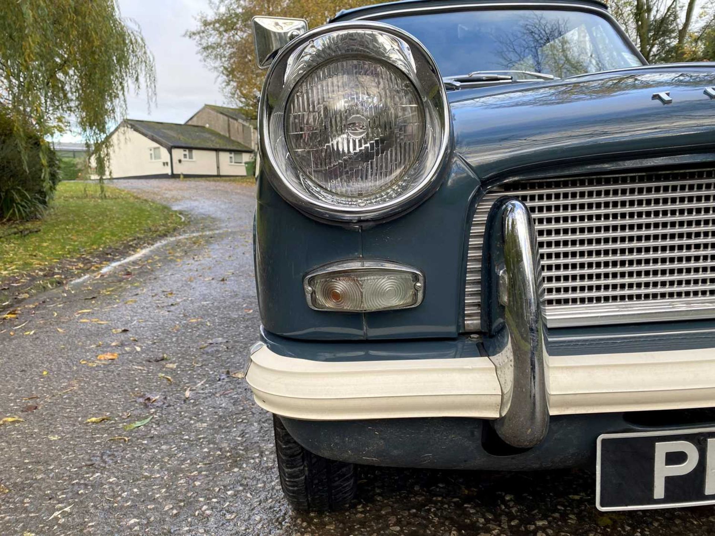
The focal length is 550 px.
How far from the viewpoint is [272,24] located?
1.82 metres

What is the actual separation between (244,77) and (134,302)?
68.0ft

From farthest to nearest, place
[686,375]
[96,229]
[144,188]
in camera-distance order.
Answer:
[144,188] > [96,229] > [686,375]

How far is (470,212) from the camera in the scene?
4.34ft

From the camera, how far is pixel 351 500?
1792 mm

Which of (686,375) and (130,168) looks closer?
(686,375)

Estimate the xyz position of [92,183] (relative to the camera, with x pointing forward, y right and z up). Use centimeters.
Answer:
(2075, -1005, 321)

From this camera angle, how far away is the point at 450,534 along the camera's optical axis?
1665mm

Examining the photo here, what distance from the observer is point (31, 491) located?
200 cm

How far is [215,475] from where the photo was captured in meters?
2.06

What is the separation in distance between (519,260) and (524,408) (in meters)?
0.31

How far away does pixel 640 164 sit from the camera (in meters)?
1.28

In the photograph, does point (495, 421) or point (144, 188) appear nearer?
point (495, 421)

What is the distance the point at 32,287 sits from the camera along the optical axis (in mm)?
5422

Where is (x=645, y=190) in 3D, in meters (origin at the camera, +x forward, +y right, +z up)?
(1.35, 0.71, 0.19)

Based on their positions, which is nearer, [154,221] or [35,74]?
[35,74]

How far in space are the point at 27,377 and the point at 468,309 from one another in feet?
9.32

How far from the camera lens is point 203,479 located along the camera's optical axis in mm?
2031

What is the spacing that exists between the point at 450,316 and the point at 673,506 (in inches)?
26.3

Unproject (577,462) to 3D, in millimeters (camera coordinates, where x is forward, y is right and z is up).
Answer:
(1327, 534, -472)

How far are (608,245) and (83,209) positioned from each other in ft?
38.6

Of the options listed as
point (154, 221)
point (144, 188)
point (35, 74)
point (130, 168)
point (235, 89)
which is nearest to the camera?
point (35, 74)

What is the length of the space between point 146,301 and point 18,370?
1653 millimetres
